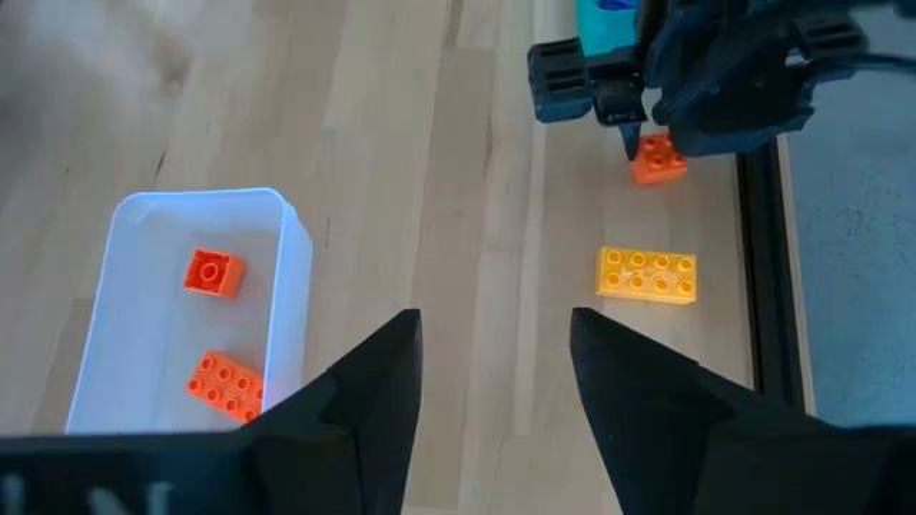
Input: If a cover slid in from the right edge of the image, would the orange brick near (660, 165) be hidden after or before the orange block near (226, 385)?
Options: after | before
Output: before
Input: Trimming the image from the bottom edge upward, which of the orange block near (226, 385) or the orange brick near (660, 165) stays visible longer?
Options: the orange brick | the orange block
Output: the orange brick
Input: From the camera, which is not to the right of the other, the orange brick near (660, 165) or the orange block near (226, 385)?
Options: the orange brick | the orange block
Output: the orange block
